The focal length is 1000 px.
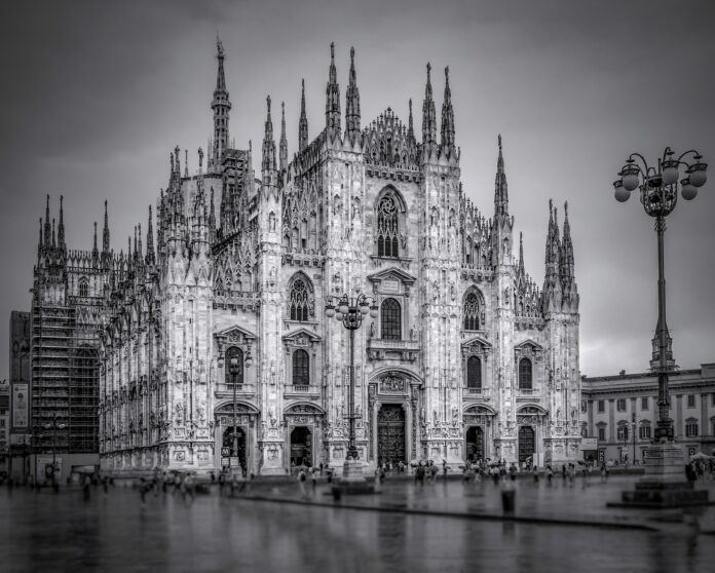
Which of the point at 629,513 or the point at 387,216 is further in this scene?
the point at 387,216

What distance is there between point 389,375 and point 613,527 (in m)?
44.3

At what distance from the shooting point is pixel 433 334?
6888 cm

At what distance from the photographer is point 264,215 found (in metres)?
64.3

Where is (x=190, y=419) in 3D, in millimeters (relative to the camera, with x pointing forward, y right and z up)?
(61594, -10281, -8194)

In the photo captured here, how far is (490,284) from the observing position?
72.5 meters

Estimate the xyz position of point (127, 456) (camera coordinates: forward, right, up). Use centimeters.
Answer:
(7600, -1745, -1292)

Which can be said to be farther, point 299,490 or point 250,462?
point 250,462

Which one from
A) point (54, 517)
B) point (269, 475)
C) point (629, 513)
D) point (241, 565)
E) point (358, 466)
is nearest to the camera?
point (241, 565)

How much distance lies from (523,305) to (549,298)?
6.40 ft

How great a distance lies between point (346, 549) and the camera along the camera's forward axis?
21.5 meters

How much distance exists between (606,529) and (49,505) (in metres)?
26.0

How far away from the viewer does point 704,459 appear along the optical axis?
243ft

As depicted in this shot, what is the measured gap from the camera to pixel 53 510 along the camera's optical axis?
37.7 meters

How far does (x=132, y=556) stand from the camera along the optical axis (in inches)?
827

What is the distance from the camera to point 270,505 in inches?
1487

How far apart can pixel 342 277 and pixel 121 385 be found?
23791 millimetres

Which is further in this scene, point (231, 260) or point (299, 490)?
point (231, 260)

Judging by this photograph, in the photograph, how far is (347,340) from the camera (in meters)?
67.1

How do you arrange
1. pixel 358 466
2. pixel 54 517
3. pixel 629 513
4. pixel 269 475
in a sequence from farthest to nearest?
pixel 269 475, pixel 358 466, pixel 54 517, pixel 629 513

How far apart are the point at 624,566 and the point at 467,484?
120 feet

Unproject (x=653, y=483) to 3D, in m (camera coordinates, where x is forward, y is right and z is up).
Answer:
(31.02, 9.19, -6.10)

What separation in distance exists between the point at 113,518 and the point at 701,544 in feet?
62.6
